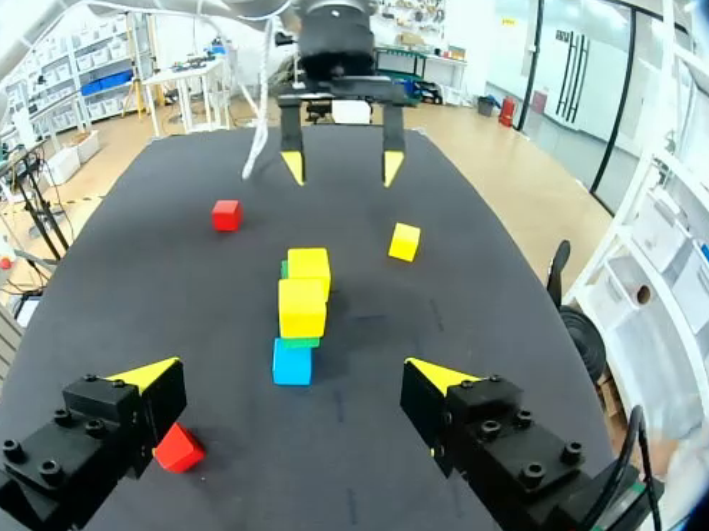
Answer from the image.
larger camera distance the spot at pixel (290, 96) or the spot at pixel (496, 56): spot at pixel (496, 56)
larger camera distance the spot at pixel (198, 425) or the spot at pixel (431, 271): spot at pixel (431, 271)
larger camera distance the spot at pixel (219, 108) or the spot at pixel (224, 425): spot at pixel (219, 108)
